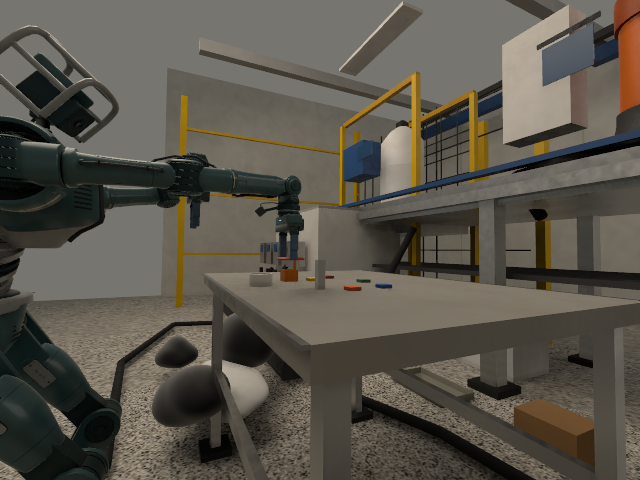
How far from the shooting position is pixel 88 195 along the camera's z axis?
2.634 feet

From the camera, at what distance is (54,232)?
76.5 centimetres

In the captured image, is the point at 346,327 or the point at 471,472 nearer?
the point at 346,327

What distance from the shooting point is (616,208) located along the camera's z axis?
2.318m

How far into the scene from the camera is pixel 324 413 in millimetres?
442

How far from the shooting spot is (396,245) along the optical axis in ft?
13.127

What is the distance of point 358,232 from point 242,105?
205.07 inches

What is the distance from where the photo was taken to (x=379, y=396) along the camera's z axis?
6.960ft

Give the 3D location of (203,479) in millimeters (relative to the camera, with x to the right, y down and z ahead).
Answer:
(-491, 1010, 1338)

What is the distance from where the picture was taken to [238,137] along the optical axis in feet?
19.098

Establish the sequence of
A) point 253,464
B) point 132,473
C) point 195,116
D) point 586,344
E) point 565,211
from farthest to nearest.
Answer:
point 195,116 > point 586,344 > point 565,211 > point 132,473 > point 253,464

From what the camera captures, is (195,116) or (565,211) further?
(195,116)

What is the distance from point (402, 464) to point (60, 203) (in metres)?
1.638

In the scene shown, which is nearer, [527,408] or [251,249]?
[527,408]

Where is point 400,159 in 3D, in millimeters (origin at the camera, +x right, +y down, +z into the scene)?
(1083, -1083, 4271)

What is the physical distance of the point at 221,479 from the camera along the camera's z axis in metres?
1.339

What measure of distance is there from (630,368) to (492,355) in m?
1.551

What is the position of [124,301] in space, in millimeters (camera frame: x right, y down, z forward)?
(-3616, 1137, 5869)

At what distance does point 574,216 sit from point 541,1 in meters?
3.303

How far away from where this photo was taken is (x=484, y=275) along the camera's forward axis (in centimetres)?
225.9

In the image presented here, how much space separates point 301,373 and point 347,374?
0.061 metres

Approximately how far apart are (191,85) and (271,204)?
10.071 feet

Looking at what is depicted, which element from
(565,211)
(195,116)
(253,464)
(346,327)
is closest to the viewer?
(346,327)
